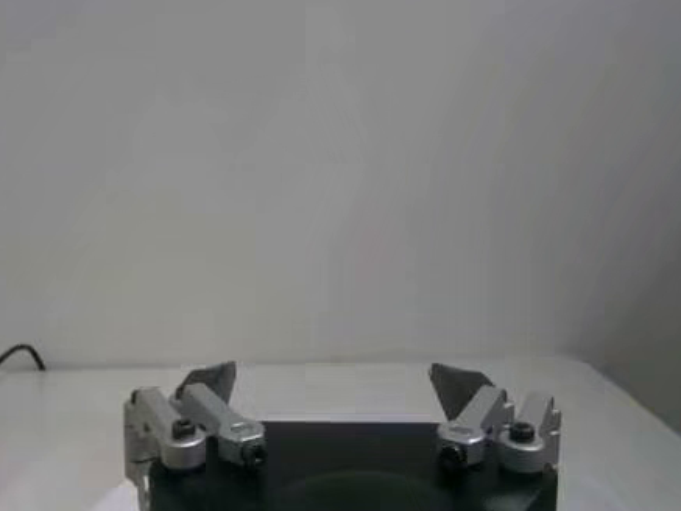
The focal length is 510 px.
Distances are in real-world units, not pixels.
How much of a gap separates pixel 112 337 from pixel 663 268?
2.126ft

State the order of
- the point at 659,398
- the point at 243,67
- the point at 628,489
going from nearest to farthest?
the point at 628,489 < the point at 243,67 < the point at 659,398

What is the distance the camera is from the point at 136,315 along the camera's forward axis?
601 mm

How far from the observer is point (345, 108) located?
55.9 centimetres

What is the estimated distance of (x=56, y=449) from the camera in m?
0.43

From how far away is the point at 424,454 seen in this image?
0.15 m

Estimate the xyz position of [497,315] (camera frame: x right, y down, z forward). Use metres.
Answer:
(0.182, 0.070, 0.604)

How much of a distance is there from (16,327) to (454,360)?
53.6 cm

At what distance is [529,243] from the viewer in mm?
588

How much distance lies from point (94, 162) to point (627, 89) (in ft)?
1.96

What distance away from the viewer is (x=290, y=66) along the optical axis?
0.55m

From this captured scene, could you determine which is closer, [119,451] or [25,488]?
[25,488]

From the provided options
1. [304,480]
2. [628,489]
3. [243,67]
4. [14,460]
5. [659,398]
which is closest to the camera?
[304,480]

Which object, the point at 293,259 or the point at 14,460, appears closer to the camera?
the point at 14,460

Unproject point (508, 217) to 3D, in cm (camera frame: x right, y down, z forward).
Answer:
(18.7, -4.3, 58.2)

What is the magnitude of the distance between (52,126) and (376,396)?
48.0 centimetres

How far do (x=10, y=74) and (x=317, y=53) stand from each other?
0.36m

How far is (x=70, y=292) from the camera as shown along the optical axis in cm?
59.8

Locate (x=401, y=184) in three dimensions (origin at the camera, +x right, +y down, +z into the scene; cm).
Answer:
(6.7, -7.9, 57.4)

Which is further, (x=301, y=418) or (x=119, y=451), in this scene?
(x=301, y=418)

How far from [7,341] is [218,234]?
0.31 metres

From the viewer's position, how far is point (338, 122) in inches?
22.10

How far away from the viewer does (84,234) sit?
1.928ft
